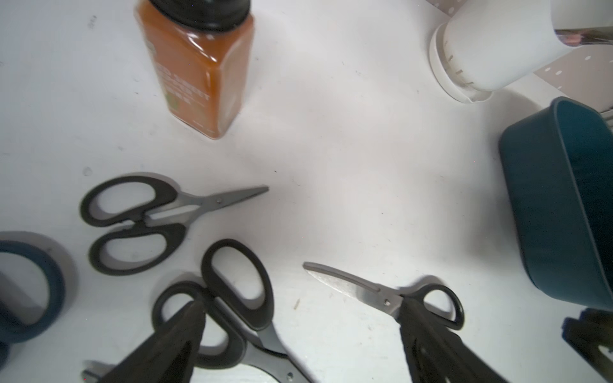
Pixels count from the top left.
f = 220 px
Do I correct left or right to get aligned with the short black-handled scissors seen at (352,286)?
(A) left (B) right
B
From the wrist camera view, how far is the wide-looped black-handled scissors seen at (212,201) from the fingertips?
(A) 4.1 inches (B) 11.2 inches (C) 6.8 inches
A
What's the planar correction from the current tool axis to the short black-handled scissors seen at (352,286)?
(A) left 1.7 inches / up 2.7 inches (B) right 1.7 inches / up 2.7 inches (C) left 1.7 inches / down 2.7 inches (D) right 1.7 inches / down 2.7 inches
D
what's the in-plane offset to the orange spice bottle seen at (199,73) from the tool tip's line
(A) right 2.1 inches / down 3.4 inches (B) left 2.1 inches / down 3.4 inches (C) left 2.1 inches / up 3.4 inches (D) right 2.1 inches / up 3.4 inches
C
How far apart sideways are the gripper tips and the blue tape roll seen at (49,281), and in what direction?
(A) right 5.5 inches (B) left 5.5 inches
B
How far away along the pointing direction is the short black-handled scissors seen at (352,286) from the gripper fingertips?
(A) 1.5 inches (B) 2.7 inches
B
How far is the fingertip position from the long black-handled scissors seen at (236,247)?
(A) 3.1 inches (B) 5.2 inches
A
